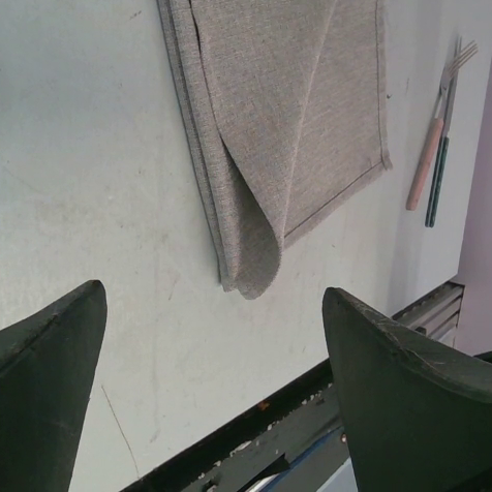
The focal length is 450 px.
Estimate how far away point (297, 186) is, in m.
0.333
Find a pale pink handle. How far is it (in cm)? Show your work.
Position in the image: (436, 125)
Opposite edges: (410, 210), (439, 118)
Span in pixels = sqrt((439 - 410)**2 + (210 - 118)**2) = 96 px
Actual span ~ 11.4 cm
Distance from the camera = focal length * actual span / span in pixels = 450 * 11.4 / 96 = 53.4 cm
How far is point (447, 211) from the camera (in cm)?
63.9
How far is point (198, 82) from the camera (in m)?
0.239
